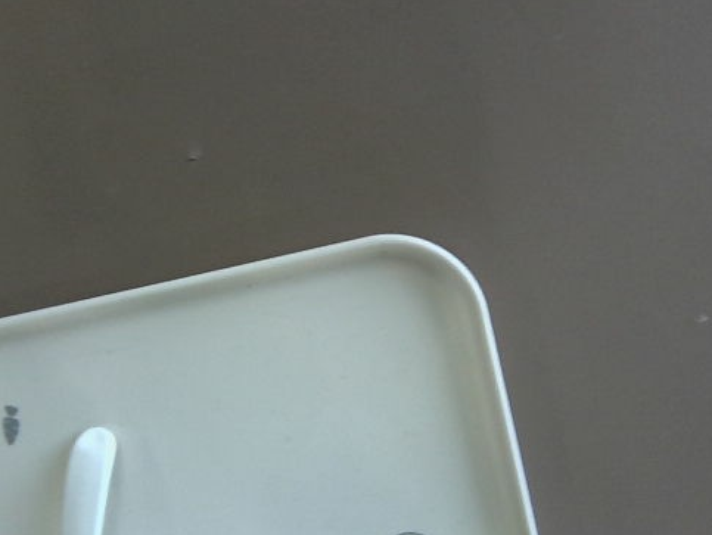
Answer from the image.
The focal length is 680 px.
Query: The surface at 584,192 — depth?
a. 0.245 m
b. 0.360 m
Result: a.
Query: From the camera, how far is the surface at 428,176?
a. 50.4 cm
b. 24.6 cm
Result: b.
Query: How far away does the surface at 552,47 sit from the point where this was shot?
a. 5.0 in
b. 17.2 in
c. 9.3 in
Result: c.
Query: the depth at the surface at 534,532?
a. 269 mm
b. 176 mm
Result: a.
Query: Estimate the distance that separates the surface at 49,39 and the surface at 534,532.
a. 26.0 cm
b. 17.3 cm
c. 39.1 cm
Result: a.
